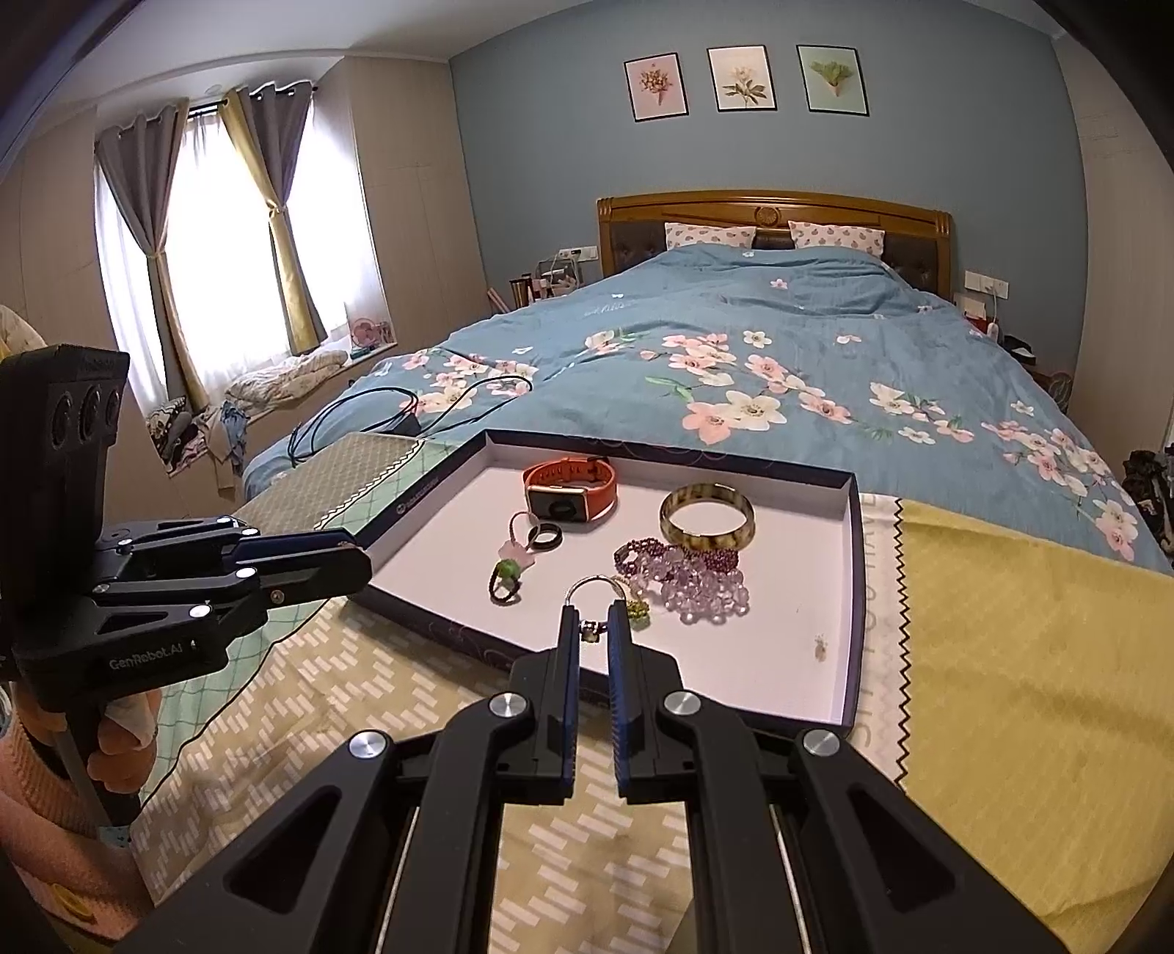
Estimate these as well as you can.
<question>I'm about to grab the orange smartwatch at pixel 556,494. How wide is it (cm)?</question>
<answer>about 6.2 cm</answer>
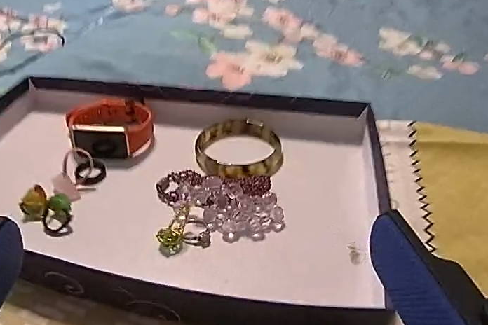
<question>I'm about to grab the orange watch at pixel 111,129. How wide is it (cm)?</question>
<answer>about 6.2 cm</answer>
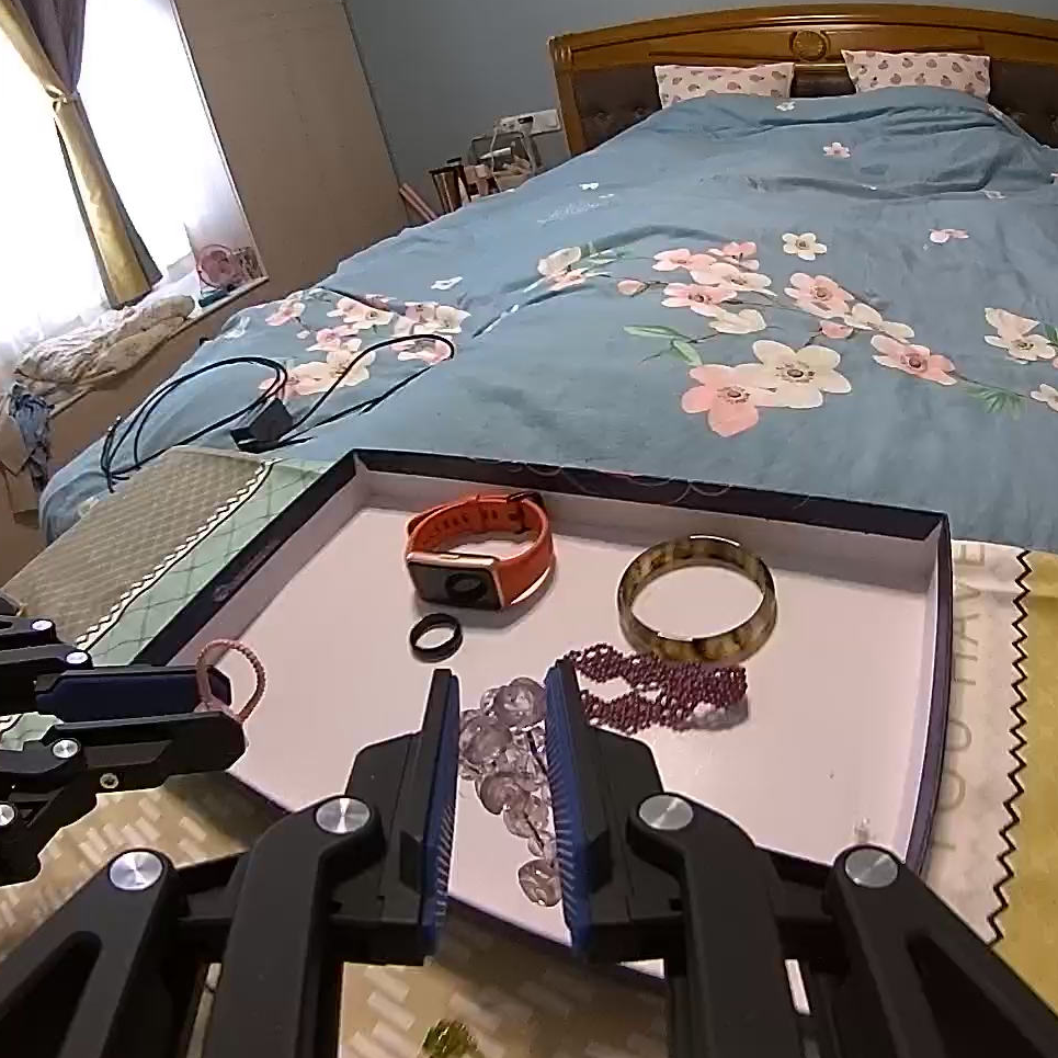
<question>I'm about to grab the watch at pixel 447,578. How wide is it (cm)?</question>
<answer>about 6.2 cm</answer>
